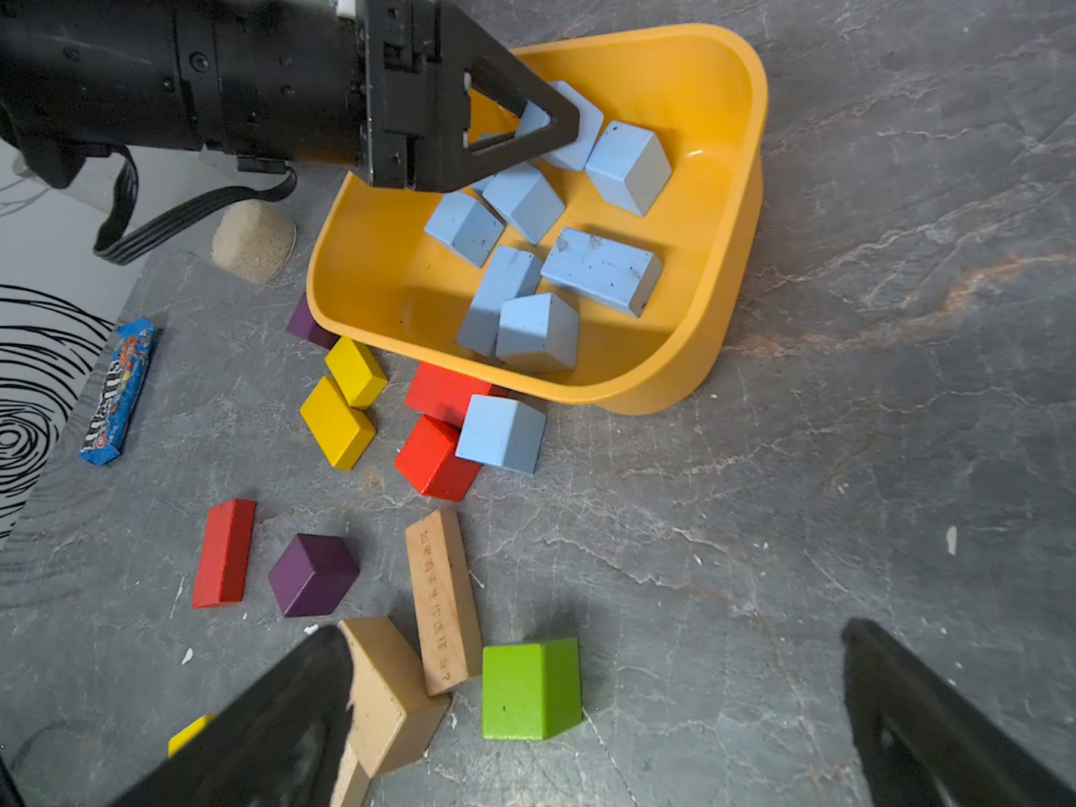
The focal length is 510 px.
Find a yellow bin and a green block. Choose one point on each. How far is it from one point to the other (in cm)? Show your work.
Yellow bin: pixel (678, 81), depth ≈ 23.9 cm
Green block: pixel (531, 673), depth ≈ 19.7 cm
Offset in the image plane ≈ 24.4 cm
Depth offset = 23.9 − 19.7 = 4.2 cm
Straight-line distance = √(offset in the image plane² + depth offset²) = √(24.4² + 4.2²) = 24.8 cm
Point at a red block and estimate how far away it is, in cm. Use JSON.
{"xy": [219, 588], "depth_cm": 31.8}
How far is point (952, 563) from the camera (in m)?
0.175
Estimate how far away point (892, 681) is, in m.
0.079
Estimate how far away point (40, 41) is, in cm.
15.6
